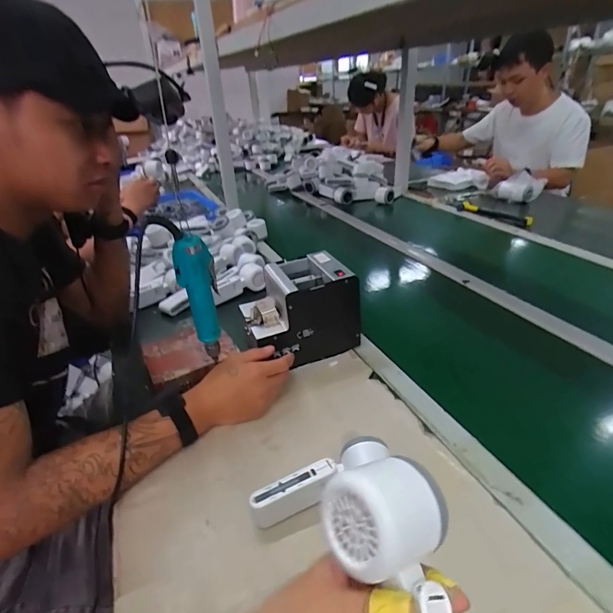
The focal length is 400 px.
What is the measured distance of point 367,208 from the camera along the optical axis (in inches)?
58.50

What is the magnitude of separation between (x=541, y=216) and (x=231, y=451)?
60.00 inches

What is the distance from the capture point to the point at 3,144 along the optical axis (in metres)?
0.45

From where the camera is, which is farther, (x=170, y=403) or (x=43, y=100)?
(x=170, y=403)

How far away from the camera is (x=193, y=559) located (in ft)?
1.38

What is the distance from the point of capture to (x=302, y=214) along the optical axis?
166.4cm

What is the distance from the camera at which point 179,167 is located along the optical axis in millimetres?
2081

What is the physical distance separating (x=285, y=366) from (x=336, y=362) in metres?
0.12

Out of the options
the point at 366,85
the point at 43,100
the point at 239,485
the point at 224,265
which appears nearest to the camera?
the point at 43,100

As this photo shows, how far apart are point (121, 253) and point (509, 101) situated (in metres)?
1.50

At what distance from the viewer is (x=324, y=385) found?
0.63 metres

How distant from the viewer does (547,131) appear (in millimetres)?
1512

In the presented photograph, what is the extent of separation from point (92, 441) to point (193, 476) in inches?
5.05

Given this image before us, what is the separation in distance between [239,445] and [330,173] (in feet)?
4.12

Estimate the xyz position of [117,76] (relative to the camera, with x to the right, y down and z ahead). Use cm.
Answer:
(-21.9, -26.6, 46.6)

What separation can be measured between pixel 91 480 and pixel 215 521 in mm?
149

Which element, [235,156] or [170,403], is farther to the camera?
[235,156]

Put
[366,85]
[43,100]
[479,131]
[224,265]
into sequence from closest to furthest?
[43,100], [224,265], [479,131], [366,85]

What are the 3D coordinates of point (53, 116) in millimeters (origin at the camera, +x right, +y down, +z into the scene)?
(-271, -203, 427)

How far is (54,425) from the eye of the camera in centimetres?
68.0

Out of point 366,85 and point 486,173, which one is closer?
point 486,173

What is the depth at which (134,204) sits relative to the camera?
4.288 feet

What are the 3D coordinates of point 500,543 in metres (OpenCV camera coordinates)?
(0.197, 0.241, 0.403)
